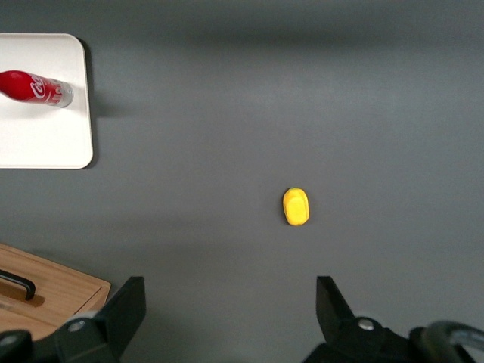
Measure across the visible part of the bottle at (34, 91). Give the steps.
Real size ≈ 4.7 cm
Edges: (32, 102), (39, 75)
Apparent size = √((39 - 32)² + (102 - 75)²) = 28 px
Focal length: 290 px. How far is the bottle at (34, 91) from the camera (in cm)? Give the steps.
Distance from the camera = focal length × real size / apparent size = 290 × 4.7 / 28 = 48.7 cm
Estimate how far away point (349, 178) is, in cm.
61.8
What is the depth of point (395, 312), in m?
0.674
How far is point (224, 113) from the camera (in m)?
0.592
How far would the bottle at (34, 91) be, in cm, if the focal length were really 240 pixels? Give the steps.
Distance from the camera = focal length × real size / apparent size = 240 × 4.7 / 28 = 40.3 cm
